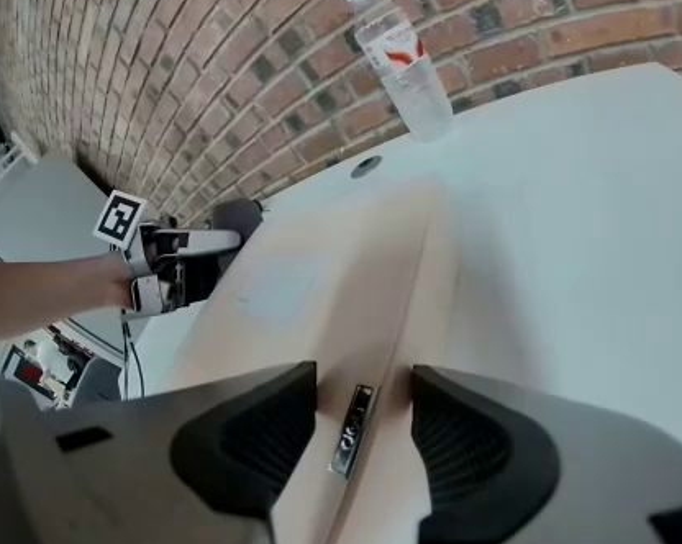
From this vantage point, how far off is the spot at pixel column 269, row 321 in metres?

Roughly 0.158 meters.

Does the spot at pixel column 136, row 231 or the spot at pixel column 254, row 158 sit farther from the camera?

The spot at pixel column 254, row 158.

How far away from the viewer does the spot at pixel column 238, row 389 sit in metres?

Roughly 0.087 meters.

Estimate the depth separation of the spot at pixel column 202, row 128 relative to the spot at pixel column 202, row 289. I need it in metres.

Roughly 0.180 meters.

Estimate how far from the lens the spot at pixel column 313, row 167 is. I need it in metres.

Roughly 0.521 meters.

